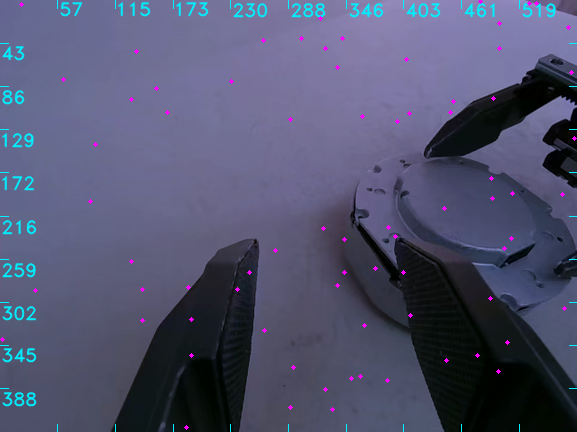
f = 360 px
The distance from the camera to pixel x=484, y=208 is 157 millimetres.
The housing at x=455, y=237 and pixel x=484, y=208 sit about 29 millimetres from each other.
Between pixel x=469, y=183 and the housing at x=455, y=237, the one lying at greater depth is pixel x=469, y=183.
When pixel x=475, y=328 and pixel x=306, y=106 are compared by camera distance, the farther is pixel x=306, y=106.
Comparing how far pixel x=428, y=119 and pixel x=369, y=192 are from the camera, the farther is pixel x=428, y=119.
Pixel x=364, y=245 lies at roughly 150 millimetres from the camera.
